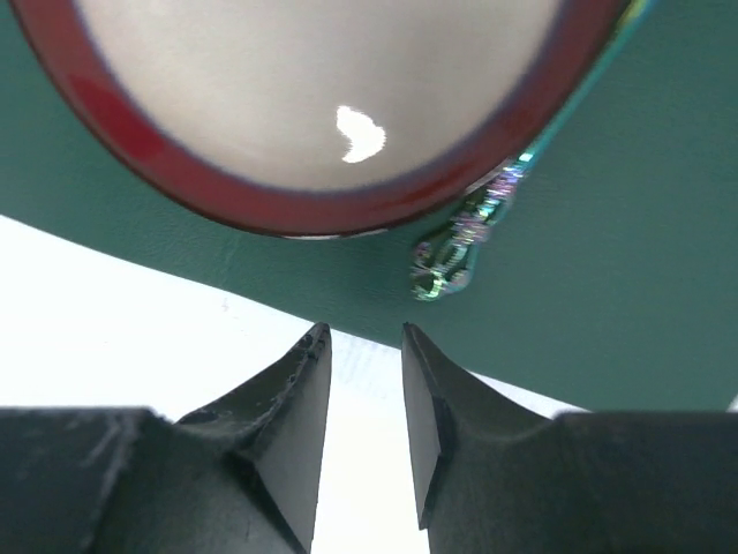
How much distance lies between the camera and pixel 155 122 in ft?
0.54

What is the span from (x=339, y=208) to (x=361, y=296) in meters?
0.04

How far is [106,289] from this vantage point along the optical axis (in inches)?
7.98

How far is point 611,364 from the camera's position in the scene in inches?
7.43

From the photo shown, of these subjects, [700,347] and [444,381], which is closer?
[444,381]

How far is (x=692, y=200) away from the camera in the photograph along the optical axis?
16.6 cm

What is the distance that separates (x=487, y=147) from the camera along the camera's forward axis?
156 mm

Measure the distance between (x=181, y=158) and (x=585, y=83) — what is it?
0.487 ft

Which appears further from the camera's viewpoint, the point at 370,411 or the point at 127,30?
the point at 370,411

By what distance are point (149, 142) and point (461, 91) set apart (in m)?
0.11

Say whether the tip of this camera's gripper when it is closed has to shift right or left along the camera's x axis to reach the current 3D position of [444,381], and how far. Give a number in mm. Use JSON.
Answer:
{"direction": "right", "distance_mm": 17}

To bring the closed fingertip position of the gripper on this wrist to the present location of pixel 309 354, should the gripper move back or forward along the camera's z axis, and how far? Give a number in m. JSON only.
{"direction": "back", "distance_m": 0.038}

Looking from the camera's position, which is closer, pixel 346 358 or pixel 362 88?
pixel 362 88

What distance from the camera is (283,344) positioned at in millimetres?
202

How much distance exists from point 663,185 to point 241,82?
6.29 inches

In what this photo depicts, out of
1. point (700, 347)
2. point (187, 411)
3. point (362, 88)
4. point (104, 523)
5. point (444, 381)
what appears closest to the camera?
point (104, 523)

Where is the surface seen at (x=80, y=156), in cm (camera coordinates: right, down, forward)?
(-12.1, -5.1, 18.4)

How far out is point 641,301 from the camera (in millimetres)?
179

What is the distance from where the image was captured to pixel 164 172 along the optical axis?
0.16m

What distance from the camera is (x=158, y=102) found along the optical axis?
16.5 centimetres

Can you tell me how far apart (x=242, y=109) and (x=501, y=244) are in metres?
0.11

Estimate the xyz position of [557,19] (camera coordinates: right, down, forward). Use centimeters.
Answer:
(6.0, -8.4, 14.3)

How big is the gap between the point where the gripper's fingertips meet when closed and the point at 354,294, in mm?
43

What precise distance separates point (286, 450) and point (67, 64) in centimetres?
16.3

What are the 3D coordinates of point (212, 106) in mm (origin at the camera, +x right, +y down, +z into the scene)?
(-58, -64, 164)

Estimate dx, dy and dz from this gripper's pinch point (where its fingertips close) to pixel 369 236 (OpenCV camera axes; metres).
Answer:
(0.001, -0.036, 0.033)

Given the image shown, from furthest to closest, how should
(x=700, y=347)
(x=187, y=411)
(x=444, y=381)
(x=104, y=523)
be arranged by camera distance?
(x=187, y=411)
(x=700, y=347)
(x=444, y=381)
(x=104, y=523)
